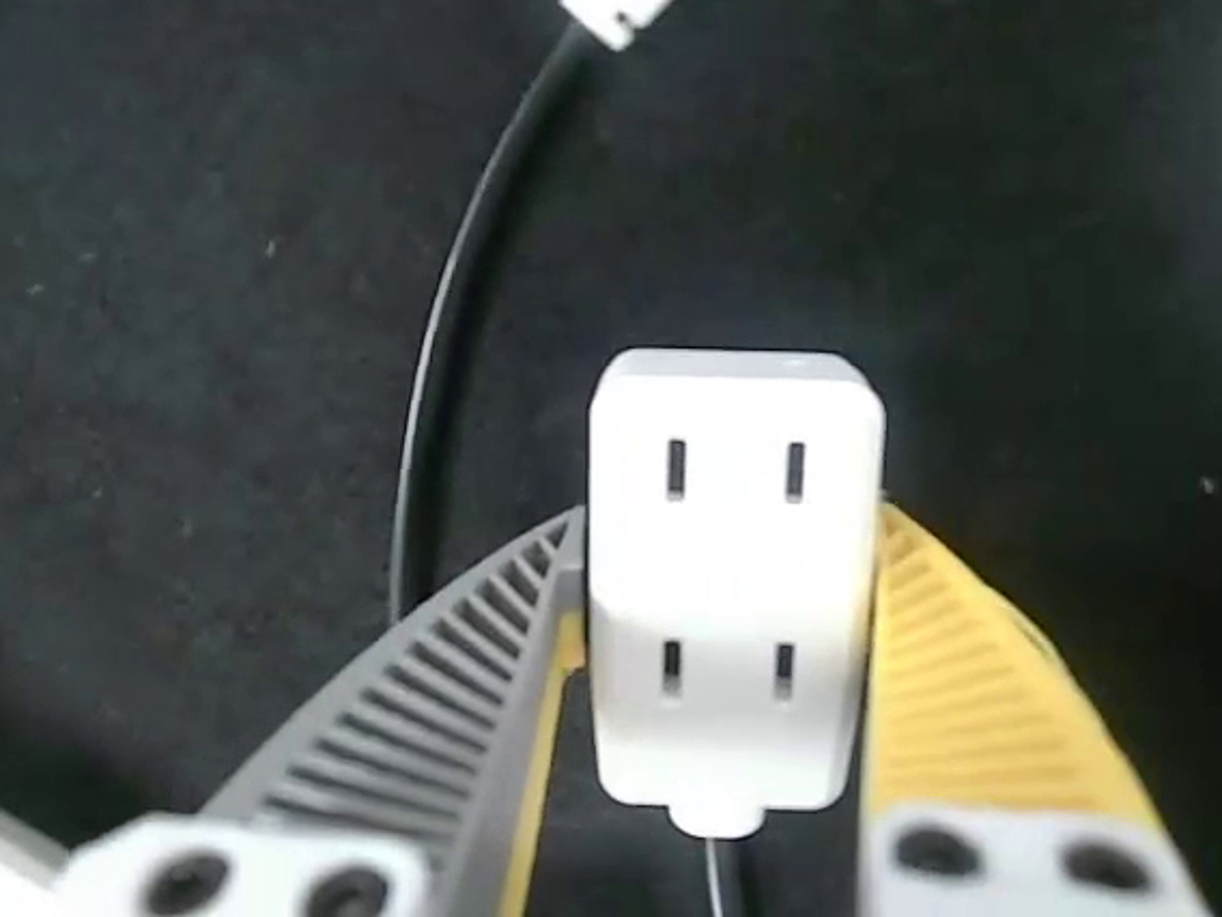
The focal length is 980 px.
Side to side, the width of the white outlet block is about 3 cm.
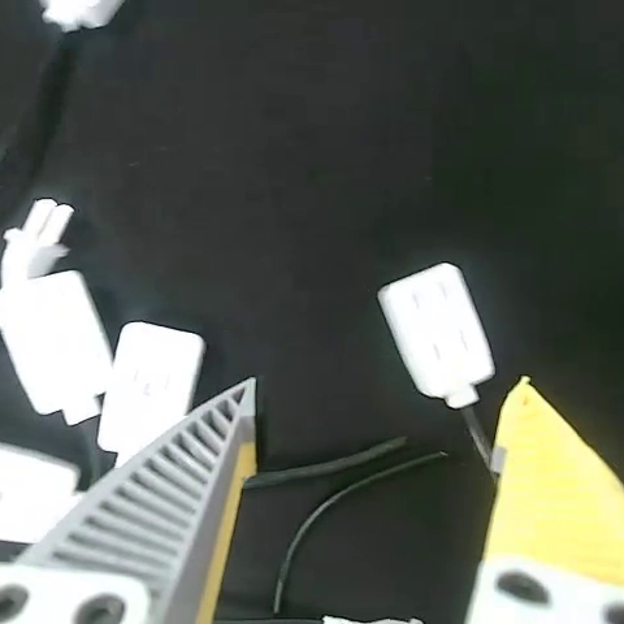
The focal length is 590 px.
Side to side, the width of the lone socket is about 3 cm.
